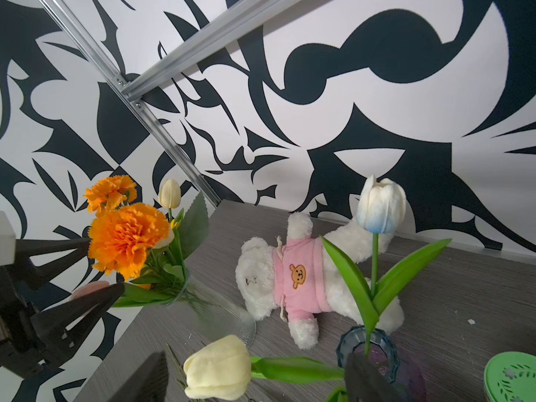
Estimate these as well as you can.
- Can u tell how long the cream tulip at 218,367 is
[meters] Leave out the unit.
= 0.043
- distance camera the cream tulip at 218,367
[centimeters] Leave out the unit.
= 15.5
